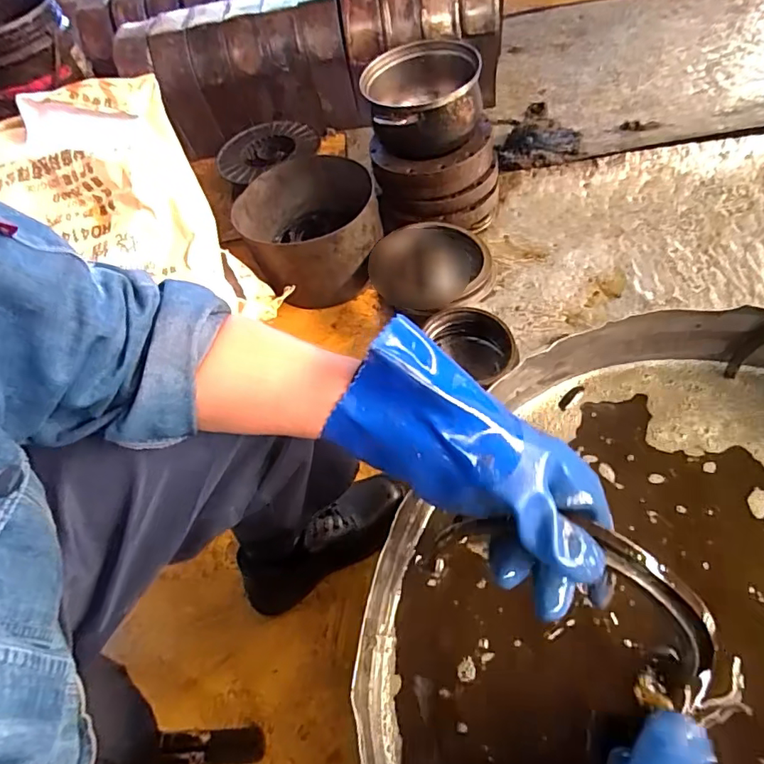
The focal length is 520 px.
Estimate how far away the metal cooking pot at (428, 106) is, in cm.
94.6
